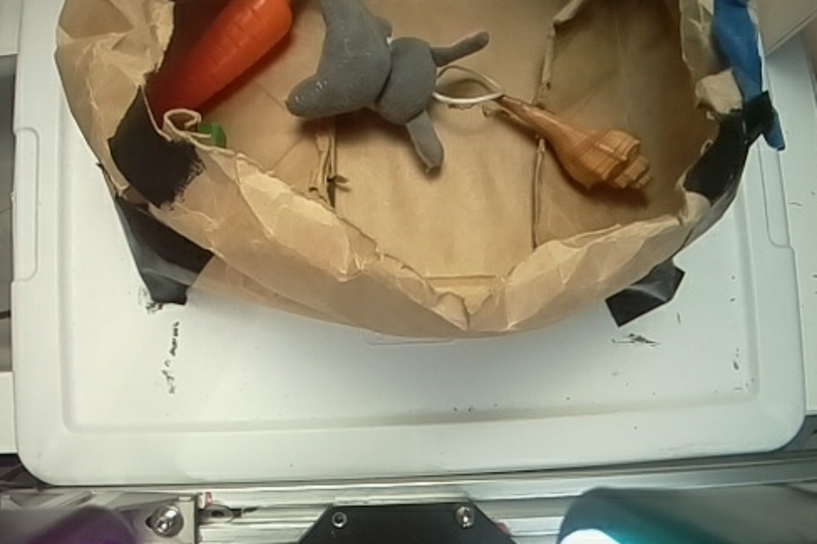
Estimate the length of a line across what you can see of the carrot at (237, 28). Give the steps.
Actual span ≈ 2.8 cm
Edge pixels: (223, 11), (262, 57)
Span in the image = sqrt((262 - 223)^2 + (57 - 11)^2) = 60 px
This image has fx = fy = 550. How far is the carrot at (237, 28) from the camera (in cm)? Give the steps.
Distance from the camera = focal length * actual span / span in the image = 550 * 2.8 / 60 = 25.7 cm
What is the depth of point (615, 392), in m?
0.272
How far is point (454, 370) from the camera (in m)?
0.274
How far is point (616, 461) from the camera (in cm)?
26.9
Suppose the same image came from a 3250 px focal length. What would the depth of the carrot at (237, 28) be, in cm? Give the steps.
Distance from the camera = focal length * actual span / span in the image = 3250 * 2.8 / 60 = 151.7 cm
